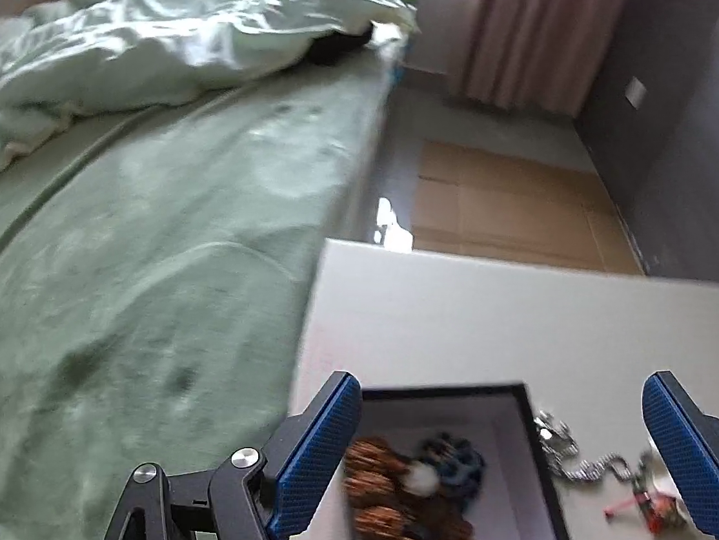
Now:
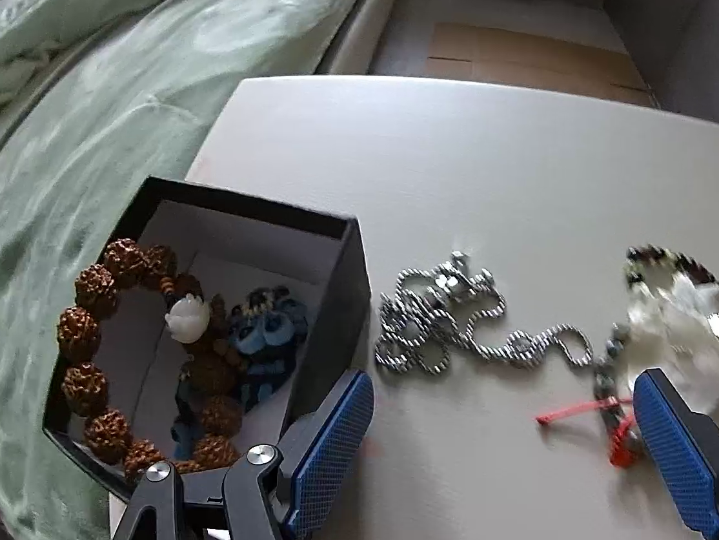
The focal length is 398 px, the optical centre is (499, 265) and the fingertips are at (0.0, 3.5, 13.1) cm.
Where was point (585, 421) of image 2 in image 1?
[630, 509]
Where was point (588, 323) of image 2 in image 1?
[625, 451]
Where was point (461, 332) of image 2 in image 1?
[556, 466]
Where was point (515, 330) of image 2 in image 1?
[584, 461]
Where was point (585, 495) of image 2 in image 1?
out of view
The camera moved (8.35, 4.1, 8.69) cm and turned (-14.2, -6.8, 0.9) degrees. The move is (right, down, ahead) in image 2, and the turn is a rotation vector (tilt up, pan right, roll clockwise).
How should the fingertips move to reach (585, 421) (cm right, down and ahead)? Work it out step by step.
Same point in image 1: (630, 509)
Lens distortion: too large to triangulate
Estimated depth ≈ 15.8 cm
Right of the camera ≈ 3.7 cm
Down from the camera ≈ 6.6 cm
From the fingertips = (right, down, depth) - fingertips = (3.7, 6.6, 15.8) - (0.0, 3.5, 13.1) = (3.7, 3.1, 2.7) cm
Between the fingers? no
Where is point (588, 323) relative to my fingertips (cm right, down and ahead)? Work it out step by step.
Same point in image 1: (625, 451)
Lens distortion: too large to triangulate
Estimated depth ≈ 18.2 cm
Right of the camera = (x - centre x) × depth / focal length = (588 - 499) × 18.2 / 398 = 4.1 cm
Down from the camera = (y - centre y) × depth / focal length = (323 - 265) × 18.2 / 398 = 2.7 cm
From the fingertips = (right, down, depth) - fingertips = (4.1, 2.7, 18.2) - (0.0, 3.5, 13.1) = (4.1, -0.8, 5.1) cm
Between the fingers? no
